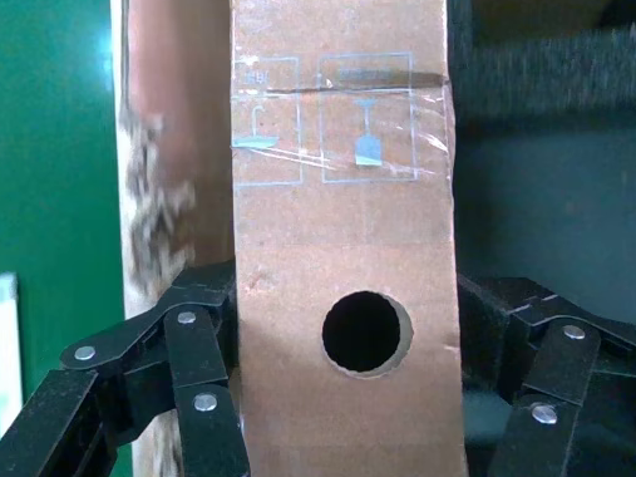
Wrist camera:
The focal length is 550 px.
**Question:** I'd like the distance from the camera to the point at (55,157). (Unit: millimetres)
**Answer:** 493 mm

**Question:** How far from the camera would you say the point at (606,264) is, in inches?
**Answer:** 16.1 in

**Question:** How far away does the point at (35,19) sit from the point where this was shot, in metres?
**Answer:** 0.483 m

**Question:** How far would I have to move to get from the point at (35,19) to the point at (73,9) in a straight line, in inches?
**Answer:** 1.6 in

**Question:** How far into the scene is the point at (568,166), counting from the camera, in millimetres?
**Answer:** 410 mm

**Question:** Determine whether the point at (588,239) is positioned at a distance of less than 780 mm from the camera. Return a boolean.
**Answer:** true

